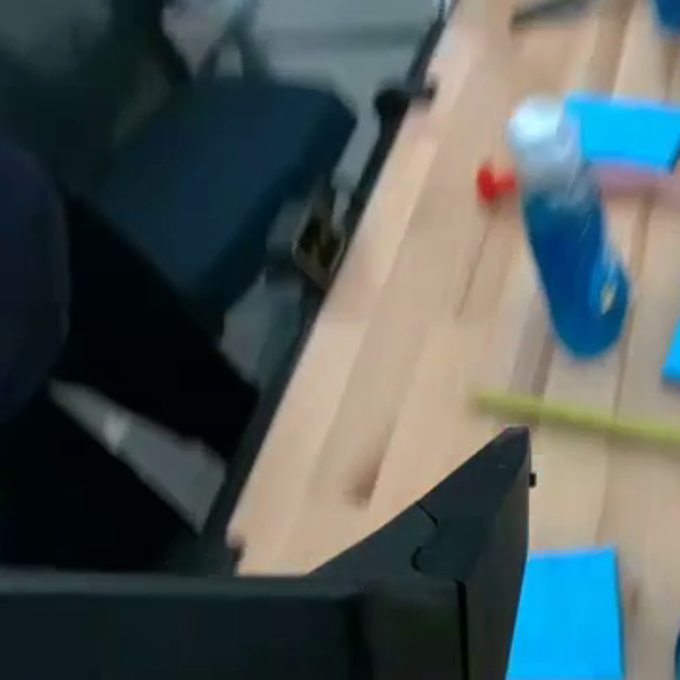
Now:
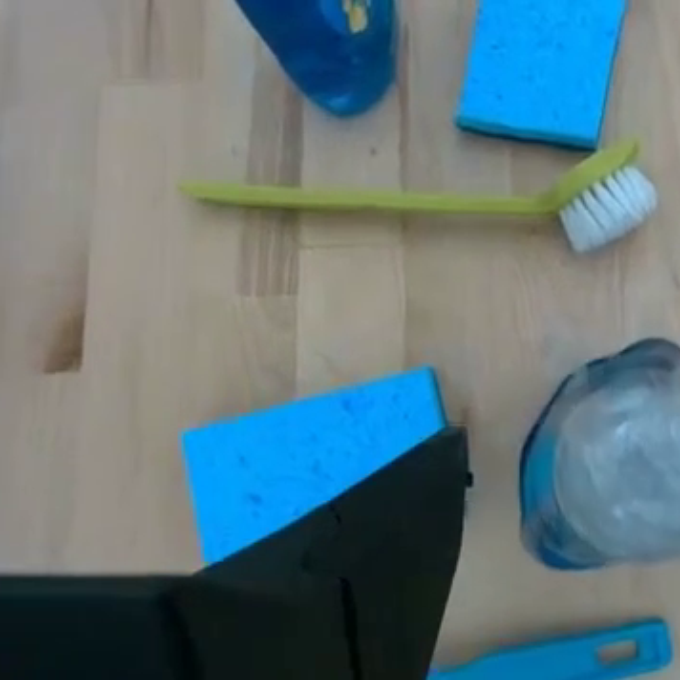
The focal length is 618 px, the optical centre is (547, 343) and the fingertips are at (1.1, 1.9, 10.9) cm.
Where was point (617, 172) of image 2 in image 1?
out of view
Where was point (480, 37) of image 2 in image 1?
out of view
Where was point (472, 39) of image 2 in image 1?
out of view
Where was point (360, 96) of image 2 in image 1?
[596, 346]
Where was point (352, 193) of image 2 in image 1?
[577, 412]
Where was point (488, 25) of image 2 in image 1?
out of view
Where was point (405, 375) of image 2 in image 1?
[595, 550]
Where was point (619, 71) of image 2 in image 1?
out of view
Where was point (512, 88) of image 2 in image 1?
out of view
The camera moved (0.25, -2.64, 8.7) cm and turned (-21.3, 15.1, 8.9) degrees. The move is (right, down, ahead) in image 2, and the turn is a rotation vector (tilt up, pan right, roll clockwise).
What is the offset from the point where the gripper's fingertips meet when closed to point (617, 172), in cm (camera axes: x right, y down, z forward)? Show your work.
Same point in image 1: out of view, so can't triangulate
Depth by eye ≈ 23.8 cm
Right of the camera = (x - centre x) × depth / focal length = (617 - 547) × 23.8 / 618 = 2.7 cm
Down from the camera = (y - centre y) × depth / focal length = (172 - 343) × 23.8 / 618 = -6.6 cm
Offset = (right, down, depth) - fingertips = (2.7, -6.6, 23.8) - (1.1, 1.9, 10.9) = (1.6, -8.5, 12.9) cm
Would the fingertips close on that exact spot? no
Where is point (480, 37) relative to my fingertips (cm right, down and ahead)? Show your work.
Same point in image 1: out of view, so can't triangulate
Depth by eye ≈ 26.4 cm
Right of the camera = (x - centre x) × depth / focal length = (480 - 547) × 26.4 / 618 = -2.9 cm
Down from the camera = (y - centre y) × depth / focal length = (37 - 343) × 26.4 / 618 = -13.1 cm
Offset = (right, down, depth) - fingertips = (-2.9, -13.1, 26.4) - (1.1, 1.9, 10.9) = (-4.0, -15.0, 15.5) cm
Would the fingertips close on that exact spot? no
